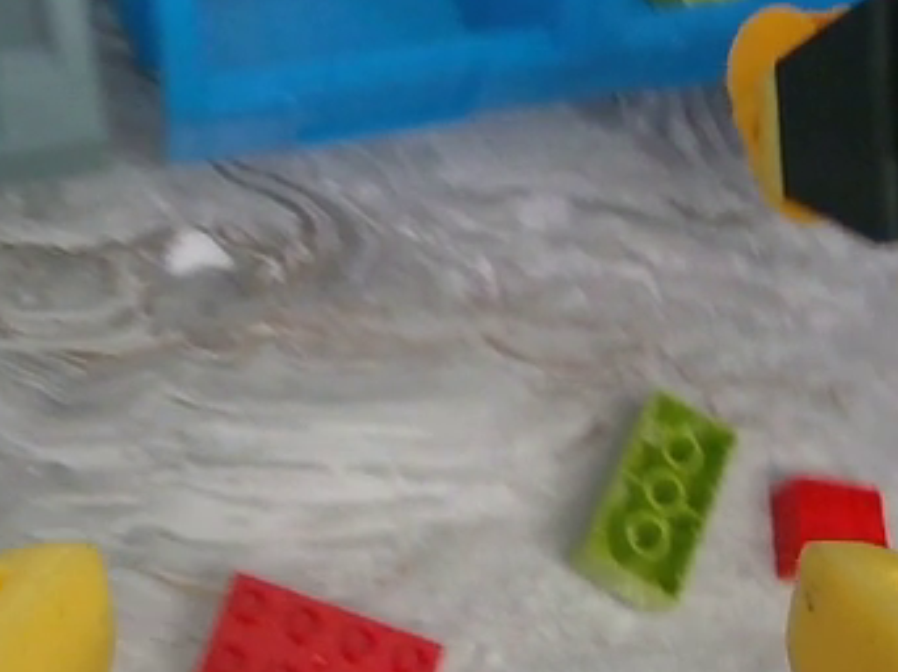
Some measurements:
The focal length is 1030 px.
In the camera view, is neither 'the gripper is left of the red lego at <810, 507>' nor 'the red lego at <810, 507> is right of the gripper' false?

yes

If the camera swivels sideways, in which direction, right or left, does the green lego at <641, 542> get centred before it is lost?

right

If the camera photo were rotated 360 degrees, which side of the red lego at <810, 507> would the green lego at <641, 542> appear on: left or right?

left

